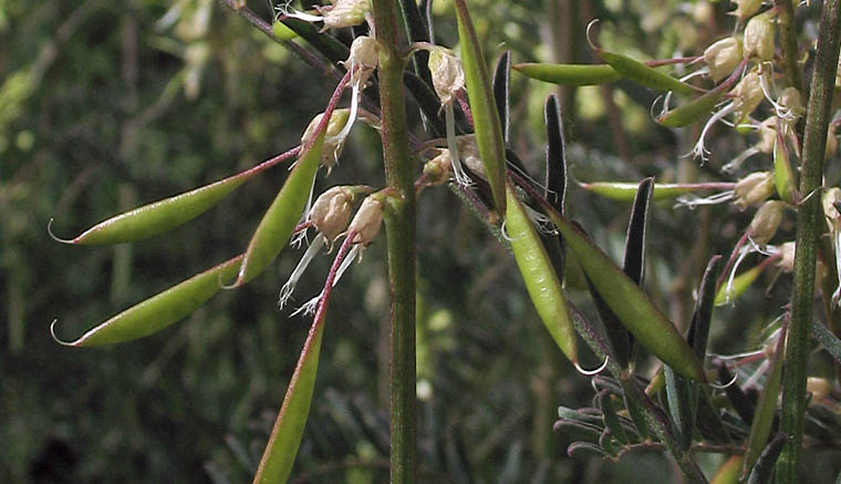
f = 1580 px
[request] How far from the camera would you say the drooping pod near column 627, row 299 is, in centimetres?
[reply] That's 17.5 cm.
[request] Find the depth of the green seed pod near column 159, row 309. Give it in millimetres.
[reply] 175 mm, roughly.
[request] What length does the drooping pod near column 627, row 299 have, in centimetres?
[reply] Looks like 2.9 cm.
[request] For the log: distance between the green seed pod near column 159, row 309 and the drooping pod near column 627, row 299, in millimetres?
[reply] Around 52 mm.
